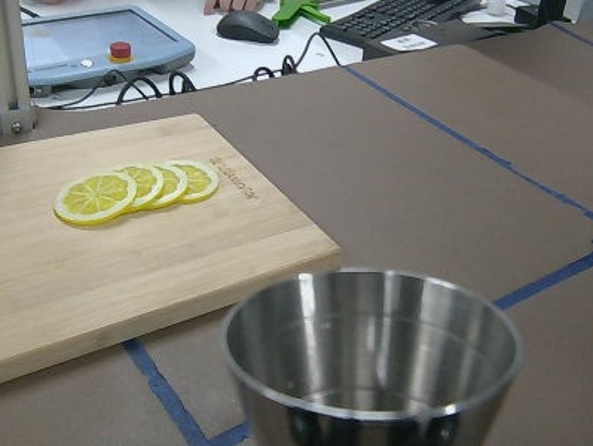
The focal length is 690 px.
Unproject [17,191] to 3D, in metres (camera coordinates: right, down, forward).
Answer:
(-0.207, -0.024, 0.514)

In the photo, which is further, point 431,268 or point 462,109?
point 462,109

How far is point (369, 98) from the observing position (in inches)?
29.73

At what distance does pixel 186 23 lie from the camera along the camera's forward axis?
3.921 ft

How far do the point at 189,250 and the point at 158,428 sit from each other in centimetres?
13.5

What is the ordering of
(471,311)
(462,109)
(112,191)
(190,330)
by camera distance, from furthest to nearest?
(462,109), (112,191), (190,330), (471,311)

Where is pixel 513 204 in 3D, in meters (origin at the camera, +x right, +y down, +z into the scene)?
(0.188, -0.016, 0.598)

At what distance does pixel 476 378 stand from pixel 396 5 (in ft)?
4.239

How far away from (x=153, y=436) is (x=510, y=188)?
1.287 feet

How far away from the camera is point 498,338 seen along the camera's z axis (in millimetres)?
128

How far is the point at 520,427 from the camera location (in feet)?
1.301

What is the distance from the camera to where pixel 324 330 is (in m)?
0.145

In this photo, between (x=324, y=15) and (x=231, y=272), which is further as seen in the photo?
(x=324, y=15)

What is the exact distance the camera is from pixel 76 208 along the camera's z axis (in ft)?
1.621

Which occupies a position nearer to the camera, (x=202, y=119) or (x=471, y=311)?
(x=471, y=311)

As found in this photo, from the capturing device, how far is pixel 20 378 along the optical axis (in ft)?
1.296

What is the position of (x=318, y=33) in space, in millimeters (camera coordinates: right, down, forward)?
(39, -334, 1204)

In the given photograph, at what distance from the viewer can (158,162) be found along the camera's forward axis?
1.850 feet

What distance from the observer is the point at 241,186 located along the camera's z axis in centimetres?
54.7

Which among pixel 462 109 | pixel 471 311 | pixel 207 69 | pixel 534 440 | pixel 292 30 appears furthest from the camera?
pixel 292 30

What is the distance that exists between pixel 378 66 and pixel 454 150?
0.213 metres

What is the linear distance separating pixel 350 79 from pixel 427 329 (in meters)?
0.679

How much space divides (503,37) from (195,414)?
77.7 centimetres
